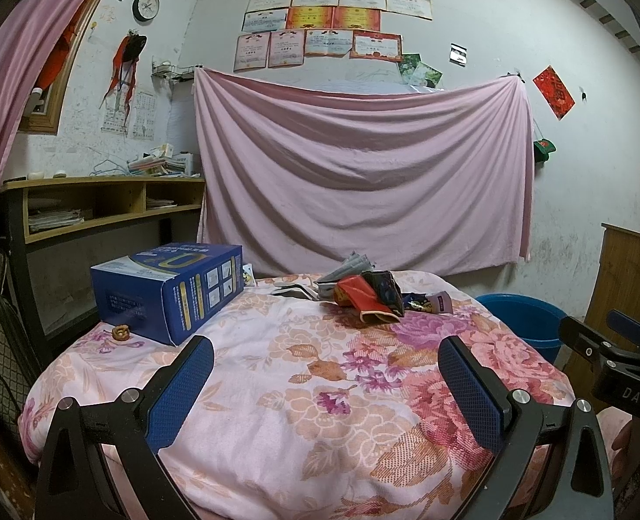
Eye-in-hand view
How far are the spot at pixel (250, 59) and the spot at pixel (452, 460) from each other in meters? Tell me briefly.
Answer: About 1.669 m.
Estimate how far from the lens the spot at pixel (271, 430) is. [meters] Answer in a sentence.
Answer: It's roughly 0.149 m from the lens.
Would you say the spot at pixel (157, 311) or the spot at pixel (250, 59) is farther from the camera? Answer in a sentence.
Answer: The spot at pixel (250, 59) is more distant.
